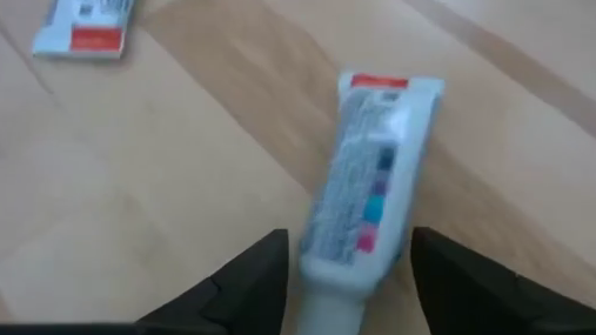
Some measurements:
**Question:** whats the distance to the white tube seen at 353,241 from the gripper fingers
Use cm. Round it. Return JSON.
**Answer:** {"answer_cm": 2}

